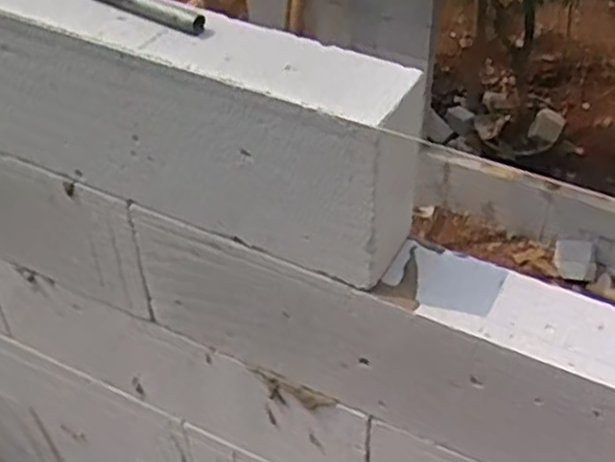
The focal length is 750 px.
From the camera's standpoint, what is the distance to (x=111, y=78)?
2.502 ft

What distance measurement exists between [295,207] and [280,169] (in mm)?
44

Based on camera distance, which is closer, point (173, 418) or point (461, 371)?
point (461, 371)

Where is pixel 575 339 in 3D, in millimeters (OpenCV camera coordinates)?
(255, 104, 701)

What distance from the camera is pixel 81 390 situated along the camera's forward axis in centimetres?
128.2

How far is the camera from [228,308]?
35.55 inches

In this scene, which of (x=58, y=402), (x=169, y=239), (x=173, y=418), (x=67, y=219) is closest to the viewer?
(x=169, y=239)

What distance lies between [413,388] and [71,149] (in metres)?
0.462

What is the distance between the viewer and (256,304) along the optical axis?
866mm

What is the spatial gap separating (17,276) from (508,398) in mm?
731

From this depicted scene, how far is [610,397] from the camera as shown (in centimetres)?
67.4

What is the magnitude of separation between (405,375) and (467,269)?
5.32 inches

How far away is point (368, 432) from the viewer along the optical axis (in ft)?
3.023

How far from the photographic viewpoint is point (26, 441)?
5.302 ft

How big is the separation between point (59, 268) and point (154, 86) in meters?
0.415

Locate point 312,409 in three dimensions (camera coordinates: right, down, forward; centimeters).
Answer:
(0.8, 21.9, 95.0)

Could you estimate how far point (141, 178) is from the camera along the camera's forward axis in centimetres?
83.7

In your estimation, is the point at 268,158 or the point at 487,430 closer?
the point at 268,158

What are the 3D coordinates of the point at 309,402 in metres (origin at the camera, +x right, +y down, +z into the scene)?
(0.004, 0.210, 0.944)

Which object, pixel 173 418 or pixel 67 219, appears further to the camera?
pixel 173 418

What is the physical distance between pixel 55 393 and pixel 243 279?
0.650m

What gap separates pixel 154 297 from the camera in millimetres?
971

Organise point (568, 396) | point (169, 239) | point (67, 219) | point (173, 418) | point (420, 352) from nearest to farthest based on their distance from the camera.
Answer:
point (568, 396) < point (420, 352) < point (169, 239) < point (67, 219) < point (173, 418)
